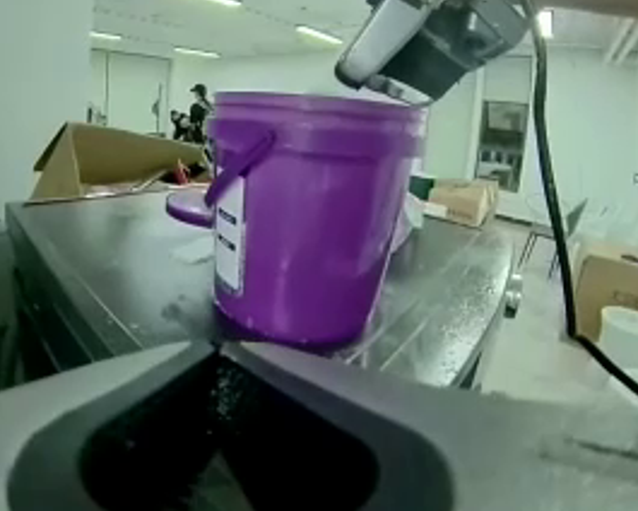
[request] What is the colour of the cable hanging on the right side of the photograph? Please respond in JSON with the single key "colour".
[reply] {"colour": "black"}
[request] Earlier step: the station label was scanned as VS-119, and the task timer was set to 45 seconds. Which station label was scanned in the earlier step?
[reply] Station label VS-119.
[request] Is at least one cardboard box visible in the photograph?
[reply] Yes, at least one cardboard box is visible.
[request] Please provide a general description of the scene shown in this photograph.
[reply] A purple container with a handle stands on a dark, shiny tabletop, with part of a gripper visible at the bottom of the view. Behind it is a bright room with pale walls, ceiling lights and several cardboard boxes. A dark cable hangs down on the right side, and a black and grey device appears at the top.
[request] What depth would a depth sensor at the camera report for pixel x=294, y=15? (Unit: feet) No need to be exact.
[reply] 13 ft.
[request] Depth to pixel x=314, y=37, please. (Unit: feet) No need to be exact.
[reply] 14 ft.
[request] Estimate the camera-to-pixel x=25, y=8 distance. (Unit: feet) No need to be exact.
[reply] 3 ft.
